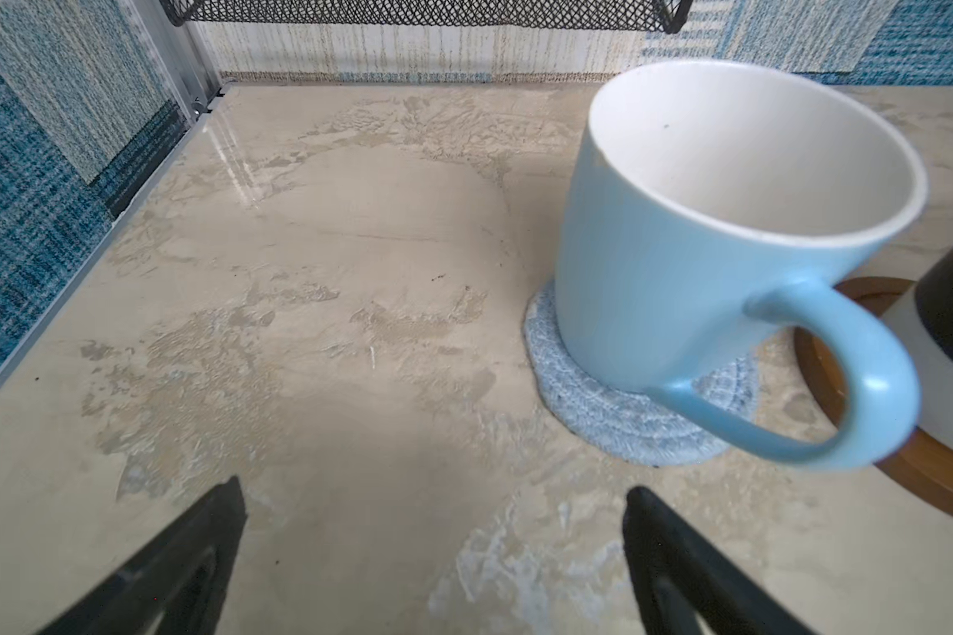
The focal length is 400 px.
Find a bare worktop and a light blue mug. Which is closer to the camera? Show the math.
Bare worktop: pixel (316, 308), depth ≈ 21.9 cm
Light blue mug: pixel (731, 234), depth ≈ 8.9 cm
Compare the depths: 8.9 < 21.9
Closer to the camera: light blue mug
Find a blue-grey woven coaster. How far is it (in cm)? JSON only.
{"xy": [578, 406], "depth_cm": 17.4}
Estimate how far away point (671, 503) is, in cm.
15.5
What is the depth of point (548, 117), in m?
0.326
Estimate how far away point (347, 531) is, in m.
0.154
